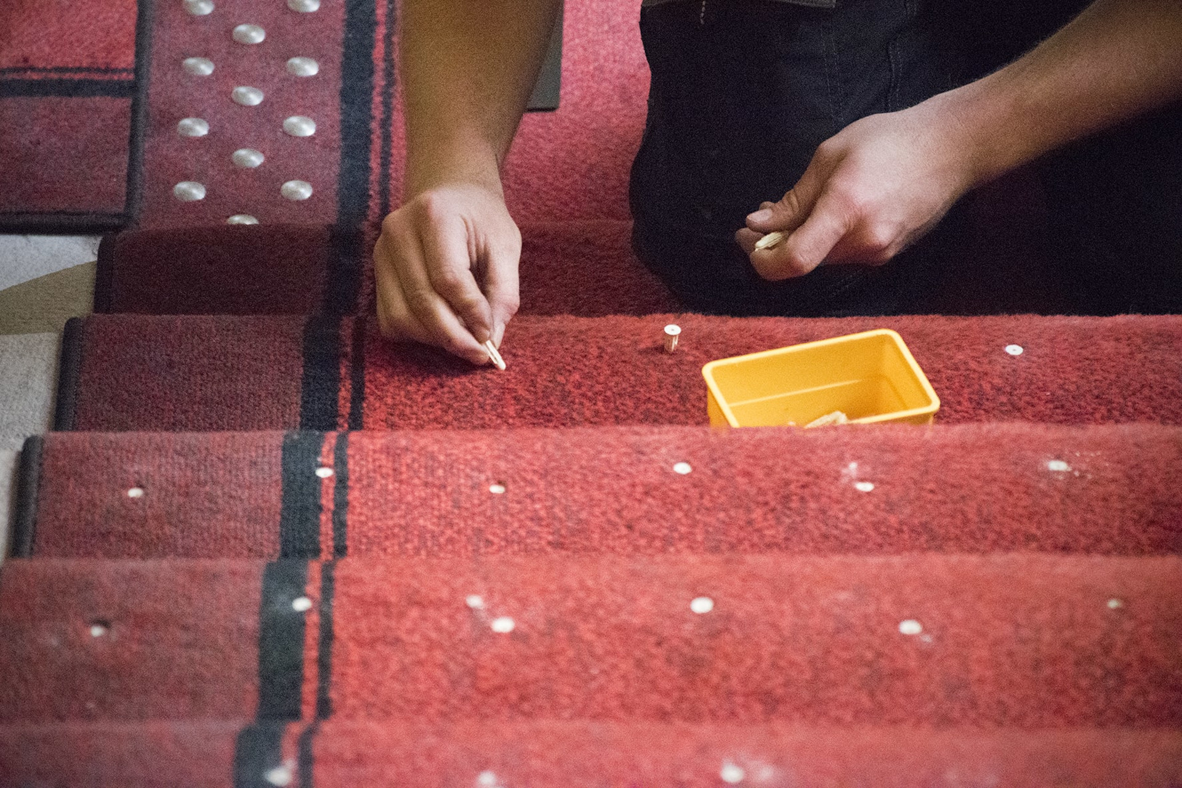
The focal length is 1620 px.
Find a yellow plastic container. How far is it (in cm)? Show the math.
Position in the image: (823, 383)
Edge pixels: (707, 388), (927, 378)
Size in pixels = √((927 - 707)² + (388 - 378)²) = 220 px
Real size ≈ 14.5 cm
Depth = focal length × real size / size in pixels = 1620 × 14.5 / 220 = 106.8 cm
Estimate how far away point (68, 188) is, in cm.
160.5
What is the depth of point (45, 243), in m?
1.58
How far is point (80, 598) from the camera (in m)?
0.87
